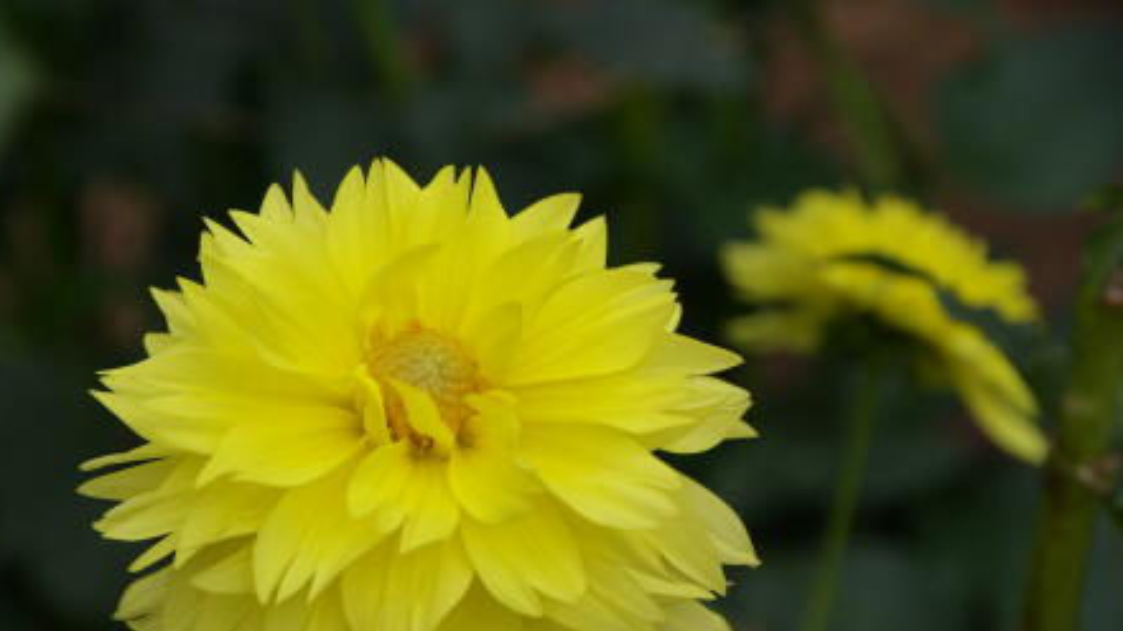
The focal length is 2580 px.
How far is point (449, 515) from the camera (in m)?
0.423
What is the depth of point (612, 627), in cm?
41.3
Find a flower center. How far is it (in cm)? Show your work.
Pixel: (426, 375)
Opposite edges: (388, 339), (464, 418)
Size in the image = sqrt((464 - 388)^2 + (418 - 339)^2) = 110 px
Real size: about 1.9 cm
Depth = focal length * real size / size in the image = 2580 * 1.9 / 110 = 44.6 cm
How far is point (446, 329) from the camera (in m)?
0.451
